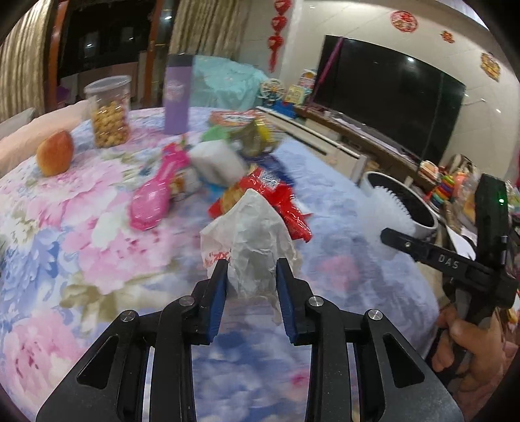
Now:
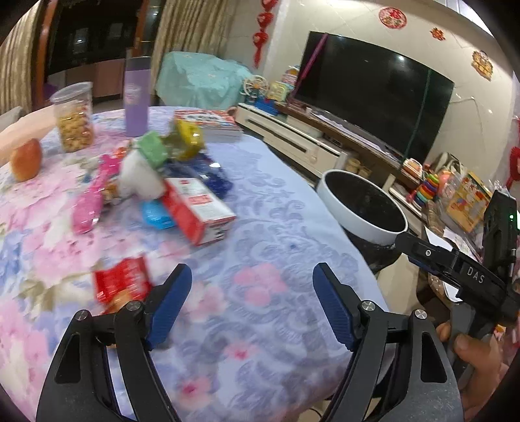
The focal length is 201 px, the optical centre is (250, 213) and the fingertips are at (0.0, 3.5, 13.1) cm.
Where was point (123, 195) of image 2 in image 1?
[190, 190]
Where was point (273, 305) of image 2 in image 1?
[353, 291]
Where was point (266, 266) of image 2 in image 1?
[340, 257]
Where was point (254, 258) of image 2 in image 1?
[328, 250]
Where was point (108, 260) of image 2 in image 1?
[184, 258]
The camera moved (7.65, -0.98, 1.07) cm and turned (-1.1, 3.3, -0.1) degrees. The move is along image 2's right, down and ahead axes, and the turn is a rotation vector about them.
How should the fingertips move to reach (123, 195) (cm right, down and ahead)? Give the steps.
Match in image 1: (190, 190)
Lens distortion: too large to triangulate
Estimated depth: about 22.3 cm
Right of the camera: about -16.4 cm
Down from the camera: about -2.3 cm
From the fingertips = (right, down, depth) - fingertips = (-16.4, -2.3, 22.3) - (0.0, 3.5, 13.1) = (-16.4, -5.8, 9.2) cm
Between the fingers? no
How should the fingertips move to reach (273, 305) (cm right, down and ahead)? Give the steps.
Match in image 1: (353, 291)
Lens distortion: too large to triangulate
Estimated depth: about 17.8 cm
Right of the camera: about 2.2 cm
Down from the camera: about 8.9 cm
From the fingertips = (right, down, depth) - fingertips = (2.2, 8.9, 17.8) - (0.0, 3.5, 13.1) = (2.2, 5.4, 4.7) cm
Between the fingers? no
